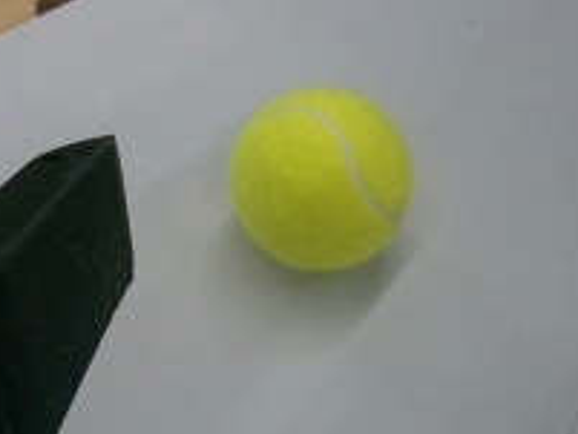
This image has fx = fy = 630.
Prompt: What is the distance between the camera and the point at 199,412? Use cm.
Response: 20.8cm

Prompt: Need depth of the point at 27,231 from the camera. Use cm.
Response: 7.6cm

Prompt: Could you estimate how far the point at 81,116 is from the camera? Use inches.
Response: 10.9in

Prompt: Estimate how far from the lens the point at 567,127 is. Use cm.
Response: 31.6cm

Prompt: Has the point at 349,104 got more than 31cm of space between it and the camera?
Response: No

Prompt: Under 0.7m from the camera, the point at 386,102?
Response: Yes

